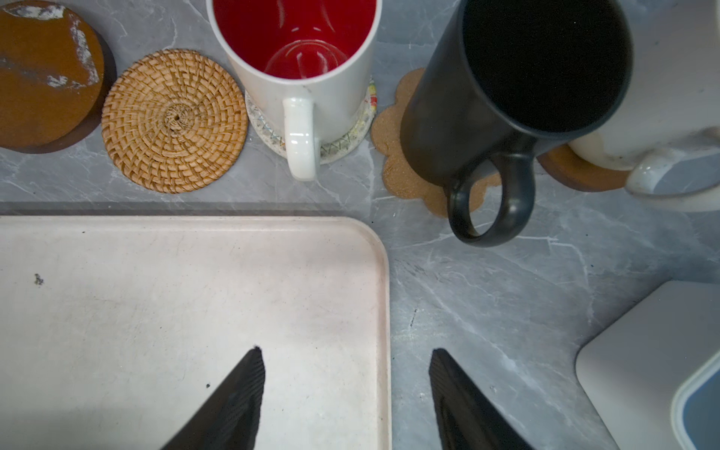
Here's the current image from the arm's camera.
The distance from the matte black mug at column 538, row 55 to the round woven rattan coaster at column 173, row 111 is 25.4 cm.
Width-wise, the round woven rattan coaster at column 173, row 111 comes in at 10.6 cm.
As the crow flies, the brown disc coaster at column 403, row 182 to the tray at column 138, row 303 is 21.4 cm.
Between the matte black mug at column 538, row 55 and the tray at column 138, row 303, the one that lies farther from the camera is the tray.
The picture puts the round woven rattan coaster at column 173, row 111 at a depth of 19.7 cm.
